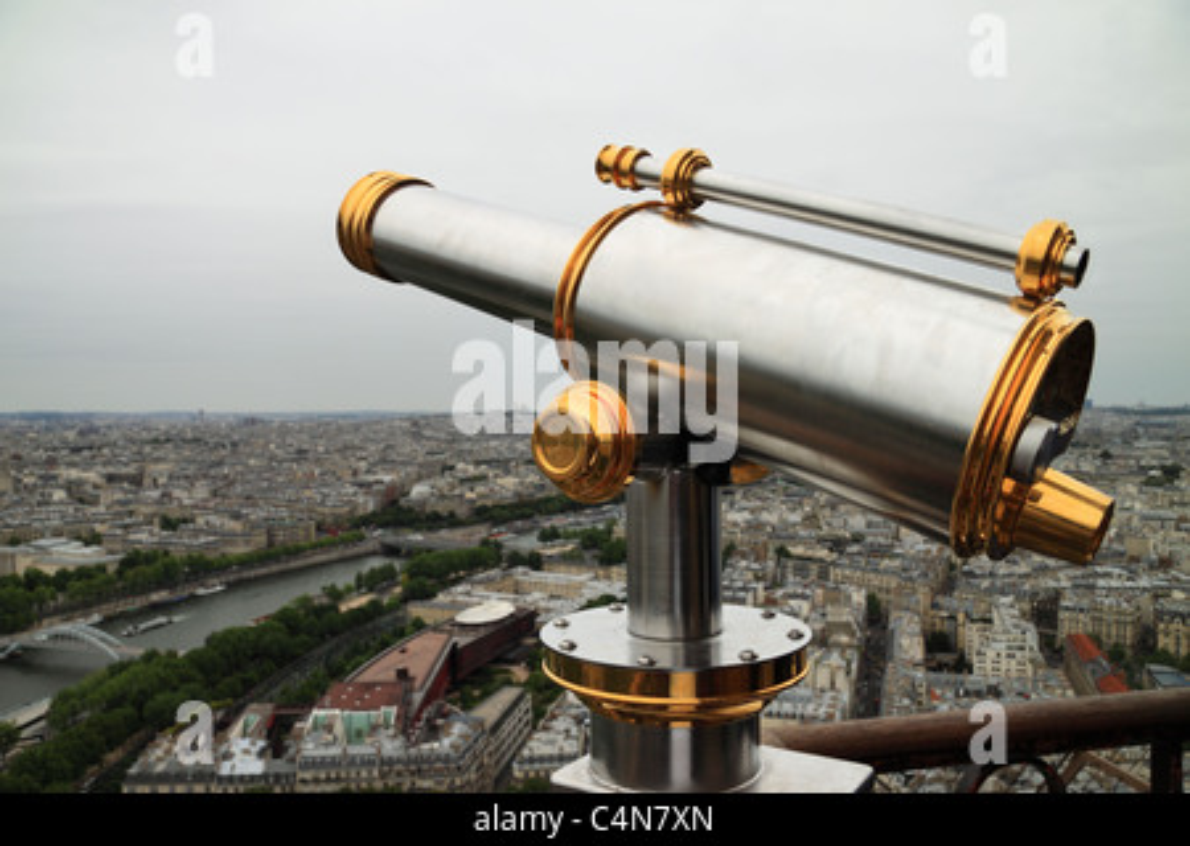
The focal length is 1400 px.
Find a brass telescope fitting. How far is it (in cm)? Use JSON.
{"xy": [871, 220], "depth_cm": 127.5}
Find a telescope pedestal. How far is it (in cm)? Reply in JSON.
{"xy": [683, 664], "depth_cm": 119.1}
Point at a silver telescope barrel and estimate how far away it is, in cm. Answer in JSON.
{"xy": [789, 352], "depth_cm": 118.4}
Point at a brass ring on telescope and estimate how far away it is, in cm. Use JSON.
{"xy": [1003, 432], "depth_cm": 107.2}
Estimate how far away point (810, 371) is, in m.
1.167
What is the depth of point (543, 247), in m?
1.420
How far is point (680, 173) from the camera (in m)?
1.393
